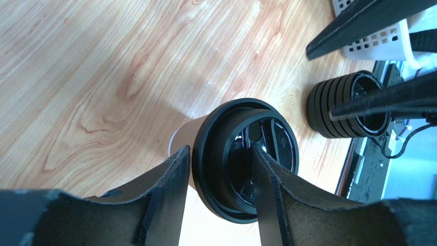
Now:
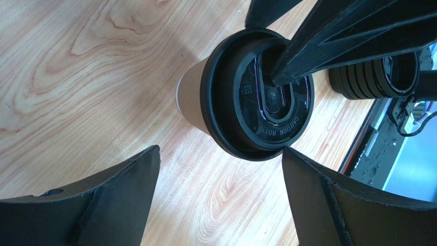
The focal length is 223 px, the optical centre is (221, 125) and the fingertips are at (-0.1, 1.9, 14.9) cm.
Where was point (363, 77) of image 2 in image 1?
[337, 121]
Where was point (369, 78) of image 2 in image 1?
[344, 123]
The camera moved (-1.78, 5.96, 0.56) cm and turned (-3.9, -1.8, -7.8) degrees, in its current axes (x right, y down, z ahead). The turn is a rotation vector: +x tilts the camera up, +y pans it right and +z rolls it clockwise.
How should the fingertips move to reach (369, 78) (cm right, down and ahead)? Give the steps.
In image 1: (344, 123)
Lens distortion: small
Corrected for the turn = (344, 123) rotated by (3.9, 1.8, 7.8) degrees = (353, 125)
Parallax in y = 125 − 78 = 47 px
Pixels from centre = 125 − 125 = 0 px
Depth = (focal length × move down − pixels from centre × move ahead) / parallax = (223 × 5.96 − 0 × 0.56) / 47 = (1329.08 − 0) / 47 = 1329.08 / 47 = 28.3 cm
Right of the camera ≈ 19.1 cm
Down from the camera ≈ -6.0 cm
From the fingertips = (right, down, depth) − fingertips = (19.1, -6.0, 28.3) − (-0.1, 1.9, 14.9) = (19.2, -7.9, 13.4) cm
Between the fingers? no
